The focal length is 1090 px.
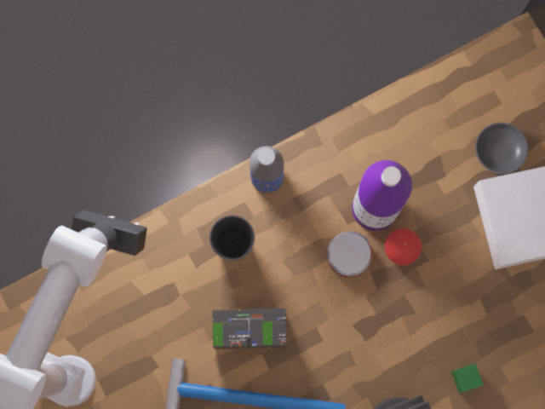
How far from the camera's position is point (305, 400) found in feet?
6.672

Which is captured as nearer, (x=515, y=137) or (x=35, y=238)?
(x=515, y=137)

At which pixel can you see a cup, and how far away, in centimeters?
(232,238), 210.7 centimeters

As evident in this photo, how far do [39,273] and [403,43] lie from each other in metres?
1.452

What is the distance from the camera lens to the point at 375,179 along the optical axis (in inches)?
73.06

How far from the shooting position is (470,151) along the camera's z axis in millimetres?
2142

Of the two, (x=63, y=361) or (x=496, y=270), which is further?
(x=496, y=270)

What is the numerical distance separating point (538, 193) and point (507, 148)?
122 millimetres

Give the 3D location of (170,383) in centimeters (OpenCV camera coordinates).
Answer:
(-18.9, 33.4, 203.8)

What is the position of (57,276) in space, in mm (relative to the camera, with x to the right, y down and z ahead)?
(-329, 110, 1674)

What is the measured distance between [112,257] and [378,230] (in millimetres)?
514

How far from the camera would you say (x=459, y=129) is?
215.0 cm

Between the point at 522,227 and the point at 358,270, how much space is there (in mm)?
318

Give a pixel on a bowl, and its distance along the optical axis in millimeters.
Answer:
(501,148), 2138 millimeters

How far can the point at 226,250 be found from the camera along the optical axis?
2103 millimetres

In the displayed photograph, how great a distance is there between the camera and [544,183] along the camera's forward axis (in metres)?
2.070

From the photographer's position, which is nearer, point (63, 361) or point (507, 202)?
point (63, 361)

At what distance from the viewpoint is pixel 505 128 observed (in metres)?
2.132

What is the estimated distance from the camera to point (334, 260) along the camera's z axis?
206.8cm
